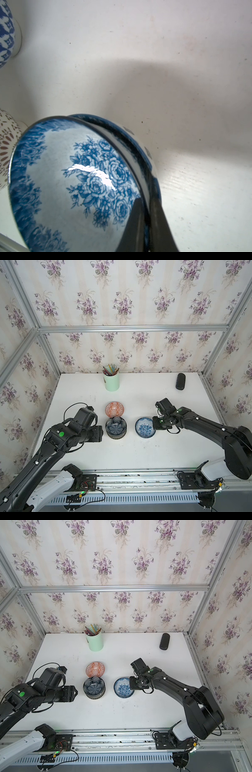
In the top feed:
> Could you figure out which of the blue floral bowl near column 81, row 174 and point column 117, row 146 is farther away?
The blue floral bowl near column 81, row 174.
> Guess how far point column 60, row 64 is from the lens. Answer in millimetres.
178 millimetres.
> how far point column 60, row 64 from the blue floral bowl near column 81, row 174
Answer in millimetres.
122 millimetres.
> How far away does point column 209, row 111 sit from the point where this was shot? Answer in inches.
4.7 inches.
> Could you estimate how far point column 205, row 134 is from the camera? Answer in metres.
0.124 metres.
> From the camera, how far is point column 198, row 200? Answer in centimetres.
13.7 centimetres.
